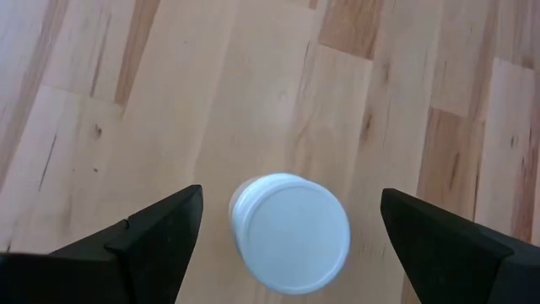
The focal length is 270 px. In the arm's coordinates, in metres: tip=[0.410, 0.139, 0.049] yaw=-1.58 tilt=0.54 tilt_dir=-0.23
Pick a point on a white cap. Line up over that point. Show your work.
White cap: pixel (291, 223)
Spot straight below the gripper: (297, 201)
Offset right in the picture ≈ -0.007 m
Offset up in the picture ≈ -0.007 m
Picture right, in the arm's axes = (cos(yaw), sin(yaw)) = (cos(-1.58), sin(-1.58)) = (-0.009, -1.000)
Picture up, in the arm's axes = (-sin(yaw), cos(yaw)) = (1.000, -0.009)
Move = offset right × picture right + offset up × picture up = -0.007 × (-0.009, -1.000) + (-0.007) × (1.000, -0.009) = (-0.007, 0.007) m
New position = tip + move = (0.410, 0.139) + (-0.007, 0.007) = (0.403, 0.146) m
Distance to move = √((-0.007)² + 0.007²) = 0.010 m
Lined up before moving (within 0.02 m)? 0.010 < 0.02, so yes
